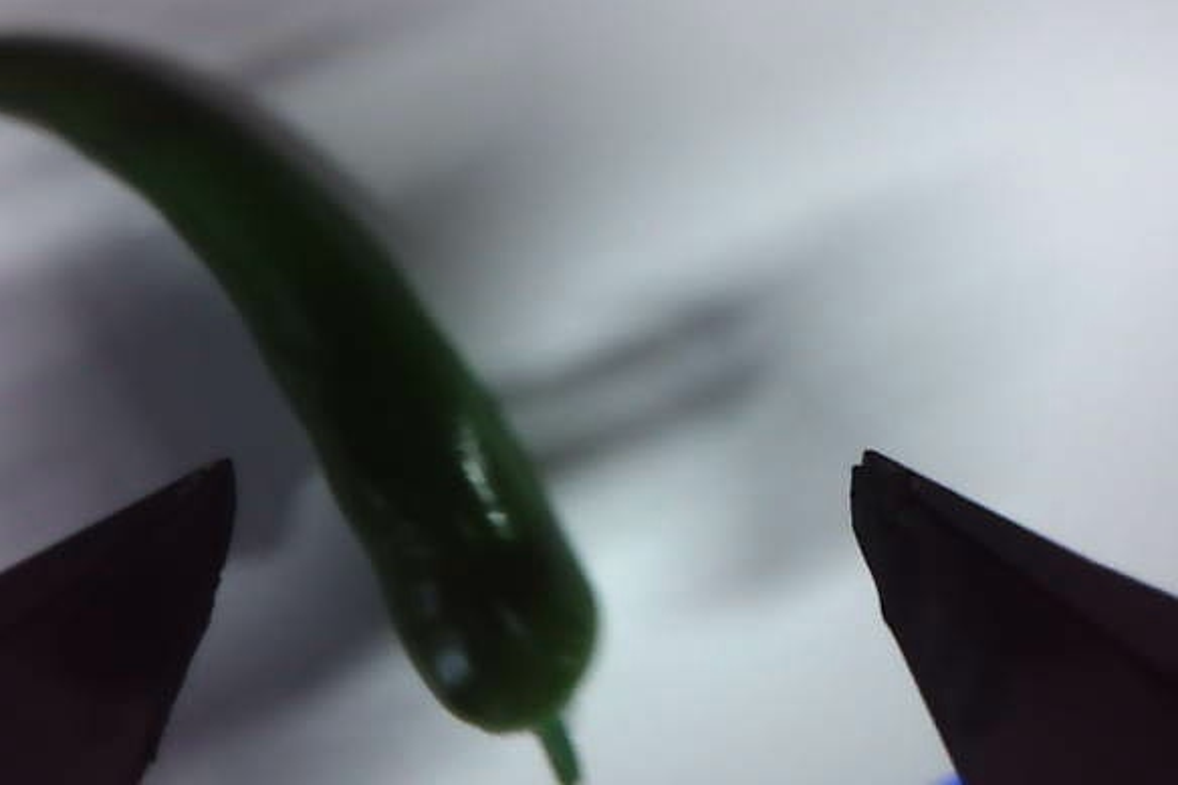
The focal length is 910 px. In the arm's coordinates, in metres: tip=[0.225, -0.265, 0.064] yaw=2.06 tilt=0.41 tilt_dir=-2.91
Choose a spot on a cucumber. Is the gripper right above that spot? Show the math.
Cucumber: pixel (394, 444)
Going straight down, the gripper lands at: (529, 460)
Offset right in the picture ≈ -0.024 m
Offset up in the picture ≈ 0.005 m
Picture right, in the arm's axes = (cos(yaw), sin(yaw)) = (cos(2.06), sin(2.06)) = (-0.470, 0.883)
Picture up, in the arm's axes = (-sin(yaw), cos(yaw)) = (-0.883, -0.470)
Move = offset right * picture right + offset up * picture up = -0.024 * (-0.470, 0.883) + 0.005 * (-0.883, -0.470) = (0.007, -0.024) m
Target = tip + move = (0.225, -0.265) + (0.007, -0.024) = (0.232, -0.289) m
Length of the move = sqrt(0.007^2 + (-0.024)^2) = 0.025 m
Lined up (within 0.02 m)? 0.025 >= 0.02, so no
